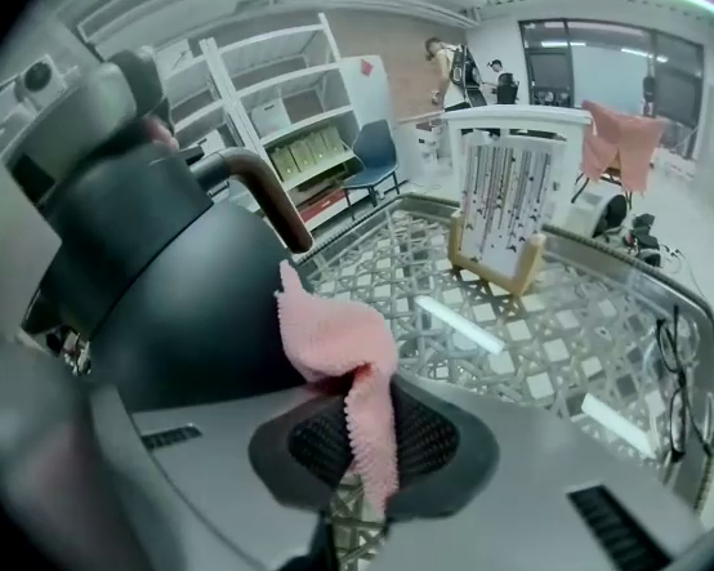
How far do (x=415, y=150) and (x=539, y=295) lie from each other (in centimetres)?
276.3

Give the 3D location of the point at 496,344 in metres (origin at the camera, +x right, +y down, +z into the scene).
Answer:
(0.132, 0.058, 0.154)

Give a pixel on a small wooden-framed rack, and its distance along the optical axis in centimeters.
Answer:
[501, 213], 15.0 centimeters

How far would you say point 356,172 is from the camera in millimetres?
2040

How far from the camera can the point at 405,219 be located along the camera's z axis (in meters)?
0.35

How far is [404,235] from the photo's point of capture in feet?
1.06

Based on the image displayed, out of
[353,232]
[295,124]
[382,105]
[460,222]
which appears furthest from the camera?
[382,105]

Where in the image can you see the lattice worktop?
[567, 334]

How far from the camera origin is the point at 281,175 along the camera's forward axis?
1.68 m

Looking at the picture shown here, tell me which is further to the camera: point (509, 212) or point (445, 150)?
point (445, 150)

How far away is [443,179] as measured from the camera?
1.97 meters

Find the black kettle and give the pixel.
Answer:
(174, 271)

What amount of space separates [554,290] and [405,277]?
186 millimetres

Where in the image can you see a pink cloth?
(339, 343)

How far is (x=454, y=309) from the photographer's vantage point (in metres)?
0.20

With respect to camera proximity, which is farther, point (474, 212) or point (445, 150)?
point (445, 150)

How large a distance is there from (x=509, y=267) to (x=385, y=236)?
0.707ft

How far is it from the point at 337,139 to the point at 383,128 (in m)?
0.65

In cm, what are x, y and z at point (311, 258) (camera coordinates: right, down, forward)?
(-8.9, -5.2, 37.5)

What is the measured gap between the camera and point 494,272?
18.4 centimetres

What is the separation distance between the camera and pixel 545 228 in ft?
0.65
